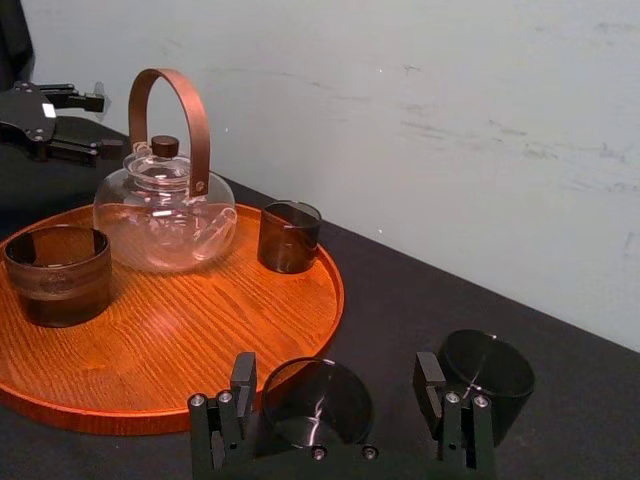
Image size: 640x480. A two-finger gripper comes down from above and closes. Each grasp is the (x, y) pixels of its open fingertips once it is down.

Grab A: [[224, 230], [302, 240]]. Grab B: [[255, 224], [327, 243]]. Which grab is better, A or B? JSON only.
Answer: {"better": "B", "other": "slips"}

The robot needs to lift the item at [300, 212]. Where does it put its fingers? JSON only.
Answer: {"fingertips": [[249, 231], [326, 242]]}

